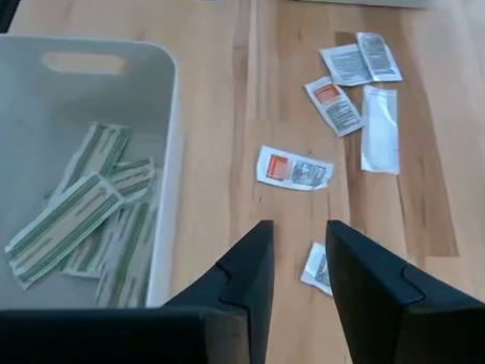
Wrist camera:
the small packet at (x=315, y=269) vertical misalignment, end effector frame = Down by 10.3 centimeters
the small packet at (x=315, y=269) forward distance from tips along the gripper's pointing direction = 12.1 centimeters
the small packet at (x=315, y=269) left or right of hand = Right
